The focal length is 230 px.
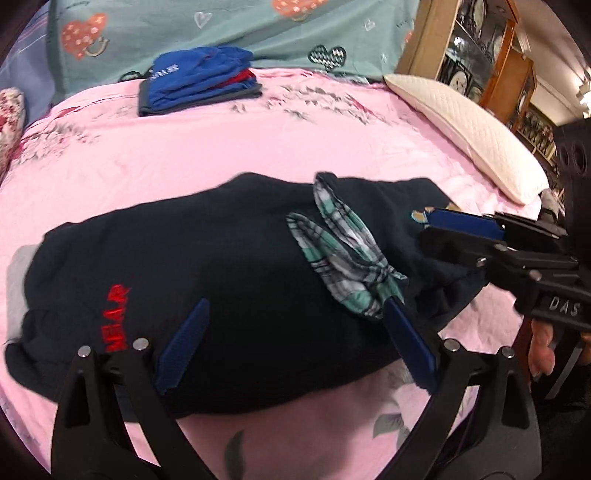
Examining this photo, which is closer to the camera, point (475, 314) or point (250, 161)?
point (475, 314)

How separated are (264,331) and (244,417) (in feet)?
0.182

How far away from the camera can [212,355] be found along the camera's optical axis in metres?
0.108

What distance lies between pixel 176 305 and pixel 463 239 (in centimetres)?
16.2

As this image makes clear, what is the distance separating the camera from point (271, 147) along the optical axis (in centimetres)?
28.4

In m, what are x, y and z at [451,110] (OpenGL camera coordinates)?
(0.496, 0.396, -0.511)

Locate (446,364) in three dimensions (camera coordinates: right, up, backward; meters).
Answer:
(0.053, -0.045, -0.057)

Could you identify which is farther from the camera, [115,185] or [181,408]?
[115,185]

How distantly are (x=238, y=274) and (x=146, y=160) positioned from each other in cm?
20.9

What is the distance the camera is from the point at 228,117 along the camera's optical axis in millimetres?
317

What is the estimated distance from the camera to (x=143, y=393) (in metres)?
0.043

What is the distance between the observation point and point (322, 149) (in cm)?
30.5

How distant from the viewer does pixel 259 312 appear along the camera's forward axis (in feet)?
0.429

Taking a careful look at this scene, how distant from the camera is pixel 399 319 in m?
0.091

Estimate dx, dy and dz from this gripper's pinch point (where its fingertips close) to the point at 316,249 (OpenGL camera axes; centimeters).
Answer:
(1.5, 2.5, -3.0)

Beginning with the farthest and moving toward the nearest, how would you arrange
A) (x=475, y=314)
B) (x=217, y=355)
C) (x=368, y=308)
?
(x=475, y=314), (x=368, y=308), (x=217, y=355)

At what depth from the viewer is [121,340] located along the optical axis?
94mm

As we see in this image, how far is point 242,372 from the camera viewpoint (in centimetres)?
10.6

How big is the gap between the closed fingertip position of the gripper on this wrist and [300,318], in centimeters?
1.7

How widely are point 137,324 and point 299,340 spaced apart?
0.099 meters

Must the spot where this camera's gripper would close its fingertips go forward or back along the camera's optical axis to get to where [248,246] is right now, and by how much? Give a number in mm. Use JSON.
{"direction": "forward", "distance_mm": 26}

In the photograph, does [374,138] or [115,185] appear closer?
[115,185]

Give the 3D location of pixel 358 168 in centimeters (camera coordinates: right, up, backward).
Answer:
(8.7, 9.2, -29.3)

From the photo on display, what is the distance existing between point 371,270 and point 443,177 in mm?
357

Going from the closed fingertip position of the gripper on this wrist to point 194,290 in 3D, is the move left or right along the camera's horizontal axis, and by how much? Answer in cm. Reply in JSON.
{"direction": "left", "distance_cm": 6.1}

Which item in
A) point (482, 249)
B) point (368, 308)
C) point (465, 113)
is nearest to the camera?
point (482, 249)

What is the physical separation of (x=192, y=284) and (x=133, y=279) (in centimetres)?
4.2
